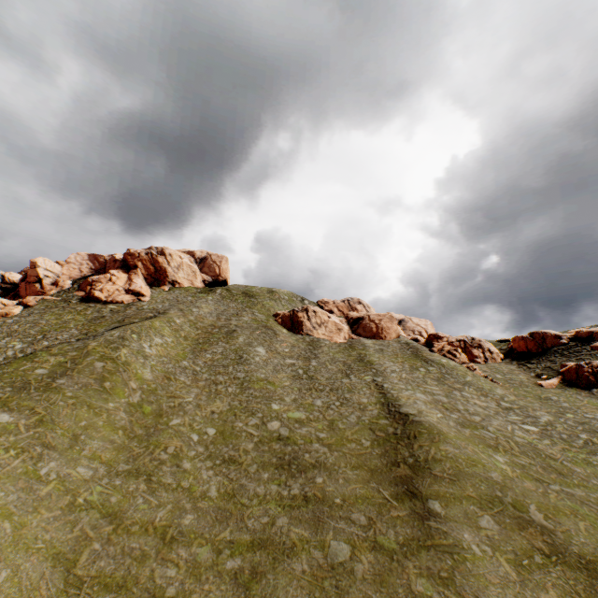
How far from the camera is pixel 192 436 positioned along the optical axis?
84.5 feet

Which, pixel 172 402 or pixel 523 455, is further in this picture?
pixel 172 402

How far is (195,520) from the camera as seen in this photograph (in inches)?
704

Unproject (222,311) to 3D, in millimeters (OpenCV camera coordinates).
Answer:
(-16109, 2668, 63250)

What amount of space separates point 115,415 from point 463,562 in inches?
1045

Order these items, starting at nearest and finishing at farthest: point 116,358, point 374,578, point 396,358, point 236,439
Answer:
point 374,578, point 236,439, point 116,358, point 396,358

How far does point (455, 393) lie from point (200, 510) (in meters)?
29.4

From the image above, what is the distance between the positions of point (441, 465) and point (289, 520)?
11433mm

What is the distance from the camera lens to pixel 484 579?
551 inches

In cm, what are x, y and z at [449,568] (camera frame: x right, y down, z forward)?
(726, 1297, 1438)

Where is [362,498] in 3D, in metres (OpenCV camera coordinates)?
(4.06, 12.84, 19.25)

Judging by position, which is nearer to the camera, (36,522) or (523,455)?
(36,522)

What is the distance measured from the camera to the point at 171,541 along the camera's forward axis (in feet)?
53.9

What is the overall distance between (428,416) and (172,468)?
72.3ft

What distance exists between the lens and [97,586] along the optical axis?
13.8m

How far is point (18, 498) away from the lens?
53.4 feet

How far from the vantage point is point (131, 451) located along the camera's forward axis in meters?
22.8

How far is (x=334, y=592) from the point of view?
13.8 meters

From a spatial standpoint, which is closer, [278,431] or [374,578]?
[374,578]

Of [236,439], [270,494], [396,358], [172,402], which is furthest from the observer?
[396,358]

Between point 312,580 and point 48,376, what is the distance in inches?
1096

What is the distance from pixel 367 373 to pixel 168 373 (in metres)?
24.6

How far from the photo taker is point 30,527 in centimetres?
1523
